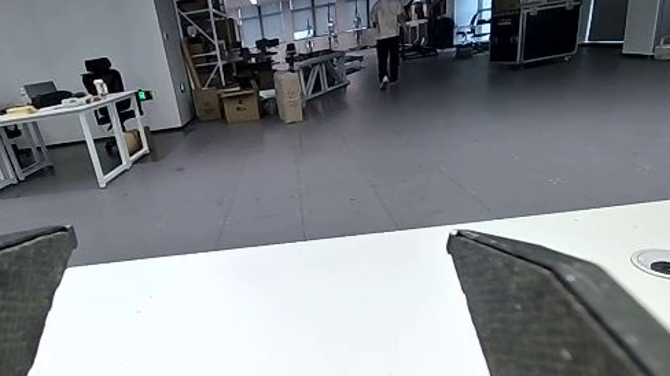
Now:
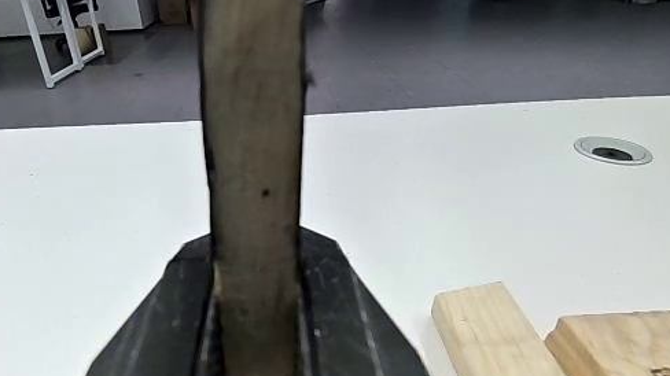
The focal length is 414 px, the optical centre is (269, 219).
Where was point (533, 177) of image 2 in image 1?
hidden
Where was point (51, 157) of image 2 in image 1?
[145, 292]
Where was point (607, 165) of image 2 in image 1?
[667, 282]
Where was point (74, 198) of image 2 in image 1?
[174, 336]
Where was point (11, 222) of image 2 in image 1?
[125, 365]
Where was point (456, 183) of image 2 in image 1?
hidden
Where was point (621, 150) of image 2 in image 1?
out of view
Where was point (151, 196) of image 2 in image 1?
[241, 332]
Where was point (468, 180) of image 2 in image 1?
hidden
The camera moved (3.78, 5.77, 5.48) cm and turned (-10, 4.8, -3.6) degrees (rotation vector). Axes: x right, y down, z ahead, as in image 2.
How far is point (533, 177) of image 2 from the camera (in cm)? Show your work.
Same point in image 1: hidden, so can't triangulate
Depth by eye: about 36.1 cm
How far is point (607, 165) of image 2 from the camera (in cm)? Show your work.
Same point in image 1: (667, 282)
Lens distortion: small
Without the rotation = (667, 282) rotated by (10, -4.8, 3.6) degrees = (598, 229)
Parallax in y = 229 - 165 = 64 px
Pixels from centre = 229 - 219 = 10 px
Depth = (focal length * move down - pixels from centre * move ahead) / parallax = (414 * 5.77 - 10 * 5.48) / 64 = (2388.78 - 54.8) / 64 = 2333.98 / 64 = 36.5 cm
